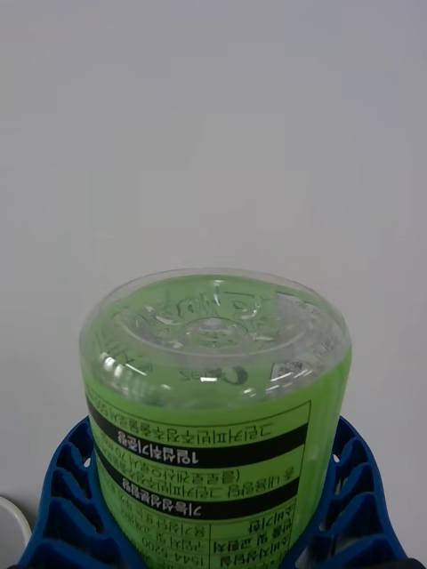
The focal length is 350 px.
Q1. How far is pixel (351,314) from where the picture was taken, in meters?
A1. 0.241

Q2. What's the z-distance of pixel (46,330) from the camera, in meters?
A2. 0.263

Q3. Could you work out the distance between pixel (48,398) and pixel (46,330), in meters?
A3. 0.062

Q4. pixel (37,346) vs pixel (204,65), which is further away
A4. pixel (37,346)

